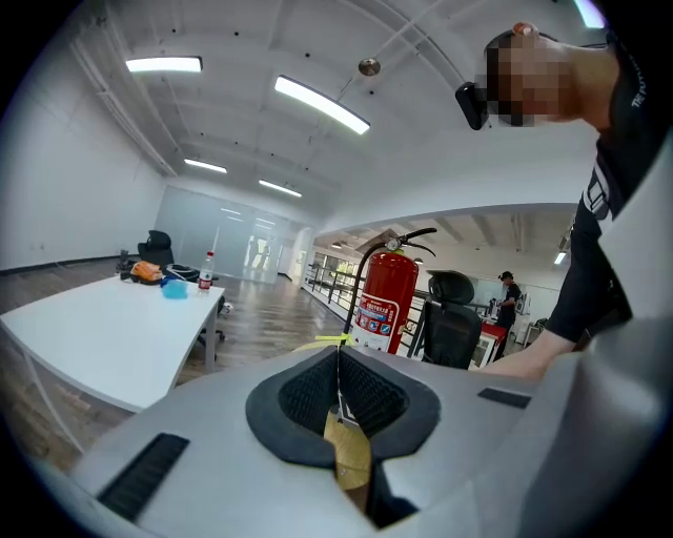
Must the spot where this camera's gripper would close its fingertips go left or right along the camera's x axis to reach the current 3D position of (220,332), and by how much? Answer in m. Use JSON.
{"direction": "left", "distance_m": 1.307}

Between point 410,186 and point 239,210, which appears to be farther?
point 239,210

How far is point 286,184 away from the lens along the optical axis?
4685 millimetres

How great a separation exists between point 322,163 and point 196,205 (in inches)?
156.61

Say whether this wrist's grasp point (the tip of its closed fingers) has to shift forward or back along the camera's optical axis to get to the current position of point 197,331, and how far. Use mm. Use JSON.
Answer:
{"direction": "forward", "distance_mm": 264}

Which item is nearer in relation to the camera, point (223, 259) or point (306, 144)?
point (306, 144)

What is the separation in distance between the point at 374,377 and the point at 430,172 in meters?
2.898

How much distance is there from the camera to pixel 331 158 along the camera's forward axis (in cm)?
342.4

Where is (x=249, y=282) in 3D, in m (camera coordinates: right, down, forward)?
(-2.721, 0.429, 4.545)

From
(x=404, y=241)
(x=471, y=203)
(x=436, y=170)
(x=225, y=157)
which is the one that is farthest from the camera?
(x=225, y=157)

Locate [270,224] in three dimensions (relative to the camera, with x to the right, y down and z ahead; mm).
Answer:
(-2230, -1471, 4969)

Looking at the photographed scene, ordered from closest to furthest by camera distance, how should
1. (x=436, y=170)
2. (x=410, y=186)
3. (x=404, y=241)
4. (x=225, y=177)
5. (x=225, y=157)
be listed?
(x=404, y=241) → (x=436, y=170) → (x=410, y=186) → (x=225, y=157) → (x=225, y=177)

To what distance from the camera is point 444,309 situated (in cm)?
68.3

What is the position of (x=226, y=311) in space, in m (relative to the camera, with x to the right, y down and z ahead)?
(-1.741, 0.680, 2.153)

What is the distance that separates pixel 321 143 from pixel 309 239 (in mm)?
3111

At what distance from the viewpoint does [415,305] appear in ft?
7.786

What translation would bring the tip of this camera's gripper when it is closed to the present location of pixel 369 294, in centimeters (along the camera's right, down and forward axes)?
(6.8, 1.0, 26.0)

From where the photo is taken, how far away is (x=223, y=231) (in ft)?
13.823

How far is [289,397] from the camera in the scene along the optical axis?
6.0 cm

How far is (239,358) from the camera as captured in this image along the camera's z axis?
4.156 ft

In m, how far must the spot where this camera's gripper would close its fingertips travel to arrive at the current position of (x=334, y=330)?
2.666

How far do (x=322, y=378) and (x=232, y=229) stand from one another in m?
5.527

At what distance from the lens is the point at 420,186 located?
2.223 meters

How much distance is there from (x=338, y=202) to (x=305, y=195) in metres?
1.390

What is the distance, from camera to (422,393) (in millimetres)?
51

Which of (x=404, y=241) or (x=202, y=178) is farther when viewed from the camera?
(x=202, y=178)

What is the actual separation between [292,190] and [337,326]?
3553 mm
